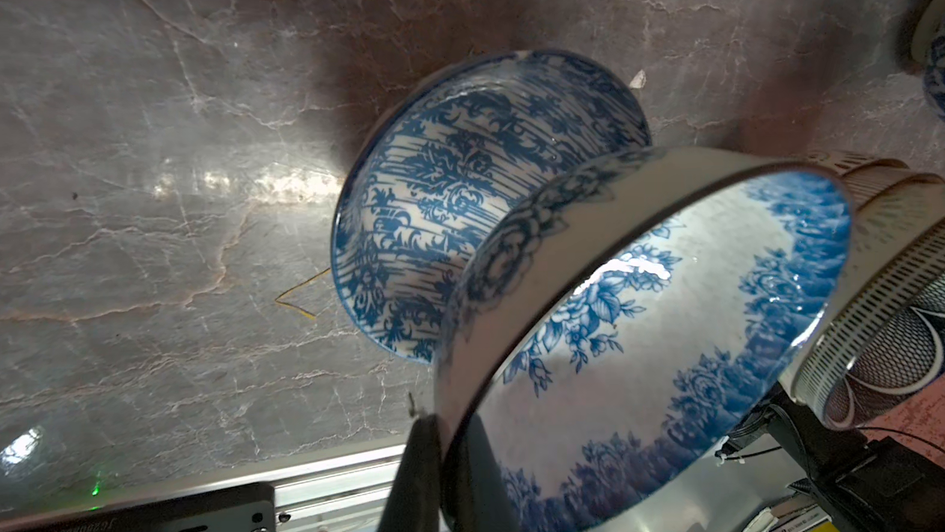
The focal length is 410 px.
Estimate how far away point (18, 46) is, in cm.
12.2
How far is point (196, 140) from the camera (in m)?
0.149
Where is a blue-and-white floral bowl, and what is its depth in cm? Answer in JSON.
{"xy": [509, 116], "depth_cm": 16.6}
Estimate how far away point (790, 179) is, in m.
0.094
